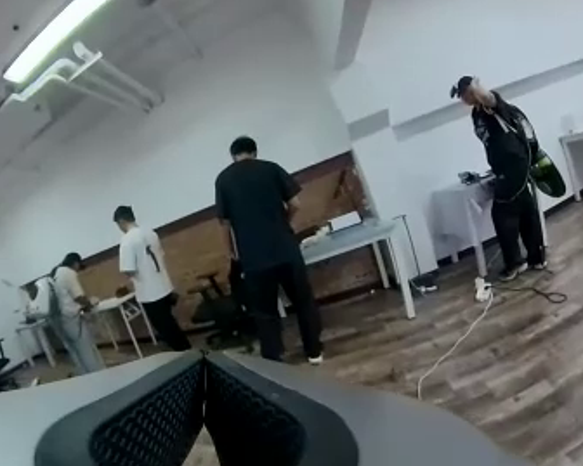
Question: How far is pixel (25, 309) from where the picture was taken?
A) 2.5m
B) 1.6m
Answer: A

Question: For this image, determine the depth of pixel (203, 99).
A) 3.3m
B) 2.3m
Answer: B

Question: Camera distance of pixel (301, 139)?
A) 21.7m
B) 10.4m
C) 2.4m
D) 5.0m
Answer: C

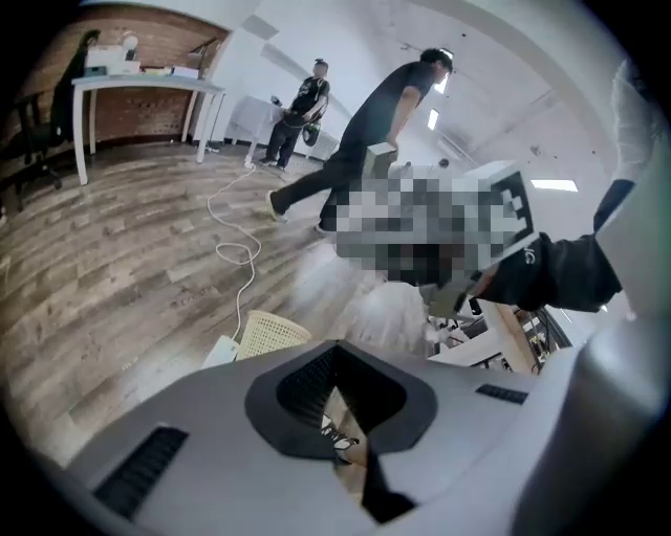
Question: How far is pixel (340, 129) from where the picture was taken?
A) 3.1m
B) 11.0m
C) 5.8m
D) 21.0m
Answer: A

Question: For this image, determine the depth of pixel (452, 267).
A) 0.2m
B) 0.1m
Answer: B

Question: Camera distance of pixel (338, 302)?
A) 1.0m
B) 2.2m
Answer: A

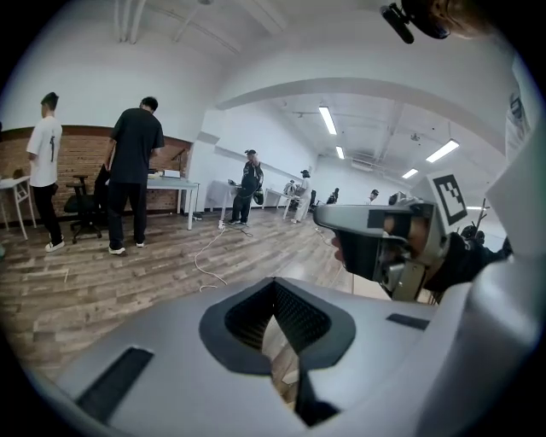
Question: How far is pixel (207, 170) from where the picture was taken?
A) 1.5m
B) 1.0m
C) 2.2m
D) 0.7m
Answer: C

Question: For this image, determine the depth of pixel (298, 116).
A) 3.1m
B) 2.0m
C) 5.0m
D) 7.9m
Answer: A

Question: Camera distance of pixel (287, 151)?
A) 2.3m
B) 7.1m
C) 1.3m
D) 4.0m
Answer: D

